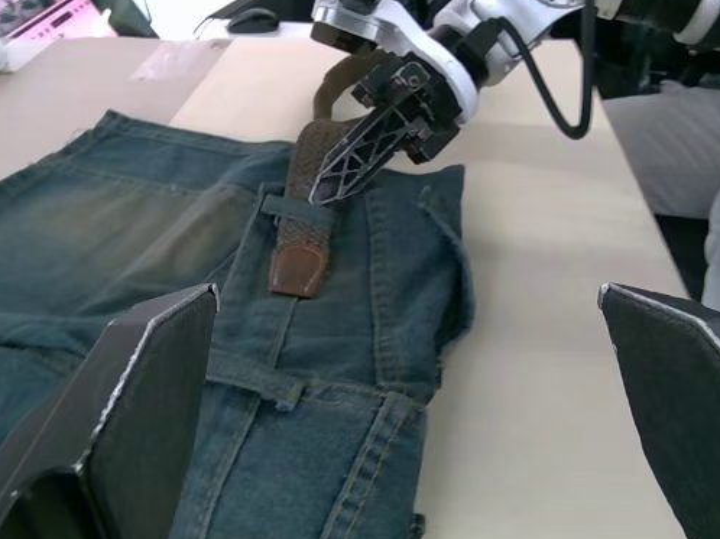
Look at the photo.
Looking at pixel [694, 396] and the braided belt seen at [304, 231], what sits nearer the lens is pixel [694, 396].
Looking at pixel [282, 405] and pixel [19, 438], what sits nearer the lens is pixel [19, 438].
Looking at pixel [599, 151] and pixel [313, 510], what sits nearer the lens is pixel [313, 510].
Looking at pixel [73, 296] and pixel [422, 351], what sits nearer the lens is pixel [422, 351].
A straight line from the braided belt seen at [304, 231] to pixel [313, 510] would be 6.5 inches long.
